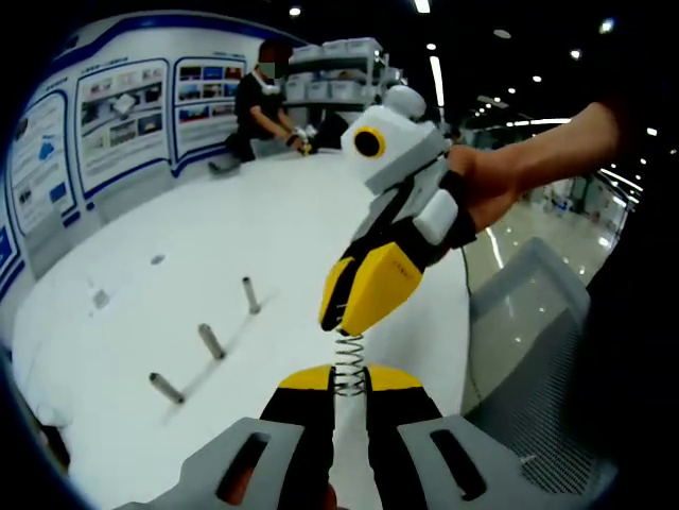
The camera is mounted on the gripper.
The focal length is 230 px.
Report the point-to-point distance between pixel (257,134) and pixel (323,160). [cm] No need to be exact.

about 52 centimeters

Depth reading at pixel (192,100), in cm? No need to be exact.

about 140 centimeters

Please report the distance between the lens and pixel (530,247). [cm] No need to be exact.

about 25 centimeters

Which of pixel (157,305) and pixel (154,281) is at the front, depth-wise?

pixel (157,305)

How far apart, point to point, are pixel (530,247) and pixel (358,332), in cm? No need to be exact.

about 32 centimeters

